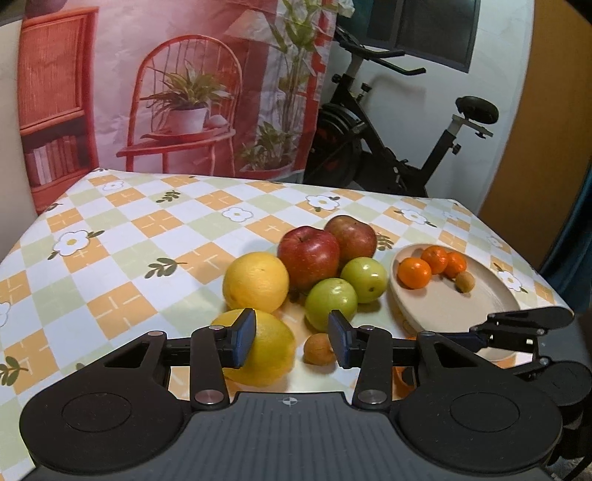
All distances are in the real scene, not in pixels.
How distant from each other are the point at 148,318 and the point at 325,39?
4.389ft

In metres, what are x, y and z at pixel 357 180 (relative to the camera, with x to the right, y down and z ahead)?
(0.359, -0.377, 1.438)

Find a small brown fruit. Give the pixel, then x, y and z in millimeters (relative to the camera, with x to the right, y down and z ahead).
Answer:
(316, 350), at (20, 78, 205)

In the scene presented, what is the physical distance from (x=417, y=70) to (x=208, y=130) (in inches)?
43.17

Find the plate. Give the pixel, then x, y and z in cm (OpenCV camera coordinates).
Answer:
(444, 307), at (18.1, 6.8, 28.6)

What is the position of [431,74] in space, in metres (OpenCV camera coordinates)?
(0.757, -0.945, 1.128)

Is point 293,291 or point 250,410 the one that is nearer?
point 250,410

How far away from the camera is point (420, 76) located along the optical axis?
1.17 m

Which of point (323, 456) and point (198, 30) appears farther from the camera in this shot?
point (198, 30)

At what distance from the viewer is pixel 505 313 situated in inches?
7.34

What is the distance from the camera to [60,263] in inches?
9.50

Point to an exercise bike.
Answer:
(389, 148)

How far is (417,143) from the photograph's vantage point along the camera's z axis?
133.7cm

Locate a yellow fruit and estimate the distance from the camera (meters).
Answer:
(255, 281), 0.218 meters

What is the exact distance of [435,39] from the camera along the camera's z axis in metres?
1.07

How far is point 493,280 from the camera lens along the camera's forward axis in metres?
0.31

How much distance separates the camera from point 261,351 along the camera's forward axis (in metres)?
0.16

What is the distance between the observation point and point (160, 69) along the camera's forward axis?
605 millimetres

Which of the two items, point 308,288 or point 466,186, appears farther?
point 466,186

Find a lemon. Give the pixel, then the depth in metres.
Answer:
(270,355), 0.160 metres

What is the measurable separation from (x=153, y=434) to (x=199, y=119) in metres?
0.95

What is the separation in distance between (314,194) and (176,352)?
0.44m
